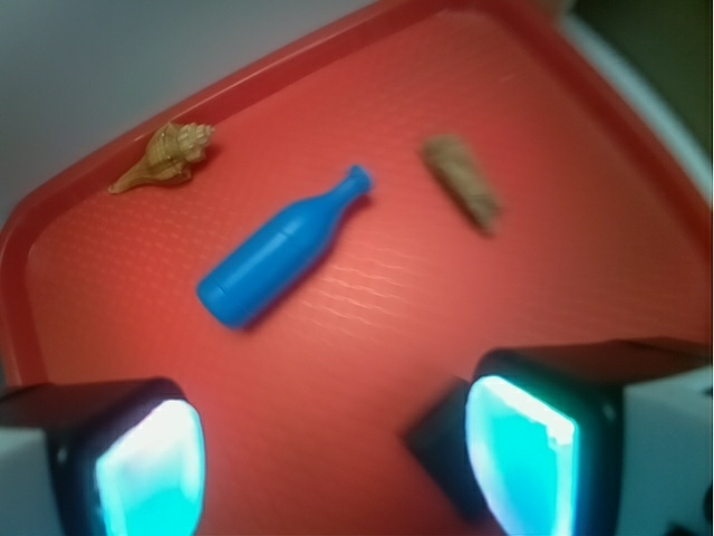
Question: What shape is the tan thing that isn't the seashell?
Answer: Roughly a short cylinder

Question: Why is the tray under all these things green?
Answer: The tray is actually red, not green.

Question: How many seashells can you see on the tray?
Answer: Just one

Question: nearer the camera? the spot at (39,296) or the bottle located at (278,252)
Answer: the bottle located at (278,252)

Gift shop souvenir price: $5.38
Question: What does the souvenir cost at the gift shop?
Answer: $5.38

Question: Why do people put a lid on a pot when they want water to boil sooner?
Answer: The lid traps heat and steam, so the water warms up faster.

